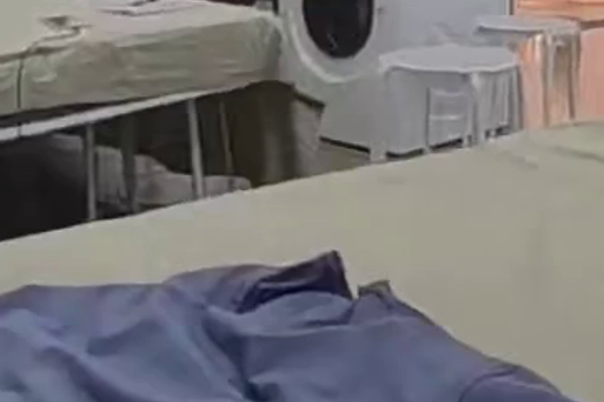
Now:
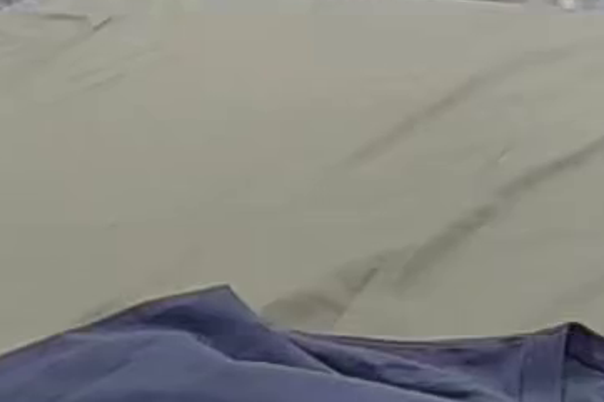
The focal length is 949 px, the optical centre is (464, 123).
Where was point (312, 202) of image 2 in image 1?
out of view
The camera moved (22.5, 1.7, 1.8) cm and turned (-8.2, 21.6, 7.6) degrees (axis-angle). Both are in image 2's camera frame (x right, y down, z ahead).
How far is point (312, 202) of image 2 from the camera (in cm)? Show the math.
In image 1: out of view, so can't triangulate
Estimated depth ≈ 64.9 cm
